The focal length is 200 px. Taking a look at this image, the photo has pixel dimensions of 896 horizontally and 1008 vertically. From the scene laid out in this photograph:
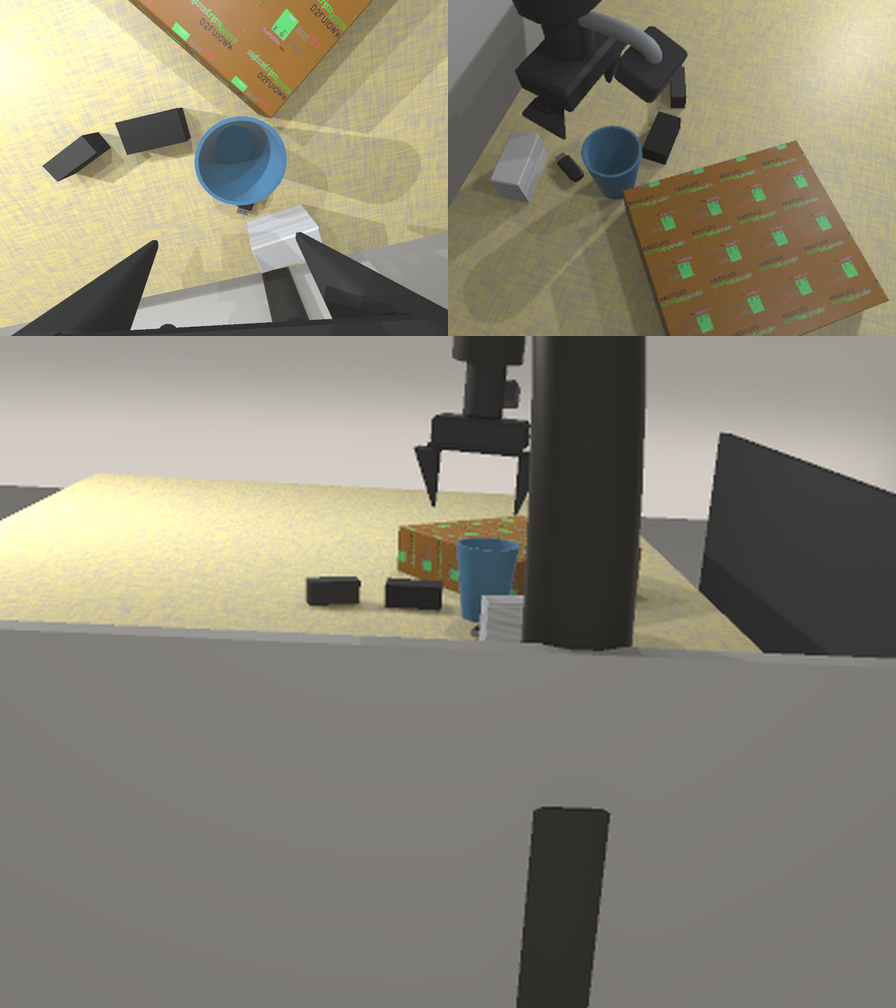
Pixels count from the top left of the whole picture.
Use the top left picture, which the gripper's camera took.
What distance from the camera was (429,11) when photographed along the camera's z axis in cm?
19.2

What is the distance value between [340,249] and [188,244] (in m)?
0.211

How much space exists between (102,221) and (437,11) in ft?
1.426

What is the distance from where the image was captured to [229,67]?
15.3 centimetres

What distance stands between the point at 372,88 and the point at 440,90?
0.073 meters

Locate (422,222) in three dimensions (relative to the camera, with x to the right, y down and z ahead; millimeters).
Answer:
(262, 73, 262)

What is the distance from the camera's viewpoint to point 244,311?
564mm

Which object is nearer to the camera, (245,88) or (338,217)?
(245,88)

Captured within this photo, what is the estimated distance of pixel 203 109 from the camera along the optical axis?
0.721 ft

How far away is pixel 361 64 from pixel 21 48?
0.350m

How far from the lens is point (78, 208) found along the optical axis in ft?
0.843

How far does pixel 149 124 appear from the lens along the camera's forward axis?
19.8 centimetres

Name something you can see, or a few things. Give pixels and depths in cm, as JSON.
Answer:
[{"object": "cup", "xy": [240, 160], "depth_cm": 23.3}, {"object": "block", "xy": [280, 237], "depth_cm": 21.2}]

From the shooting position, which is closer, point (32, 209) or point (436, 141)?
point (436, 141)

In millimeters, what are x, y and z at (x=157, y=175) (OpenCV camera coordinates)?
(-81, 10, 243)

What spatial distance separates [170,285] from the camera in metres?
0.295

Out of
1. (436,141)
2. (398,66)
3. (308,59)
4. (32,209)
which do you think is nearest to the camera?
(308,59)

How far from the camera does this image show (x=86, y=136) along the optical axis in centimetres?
20.6
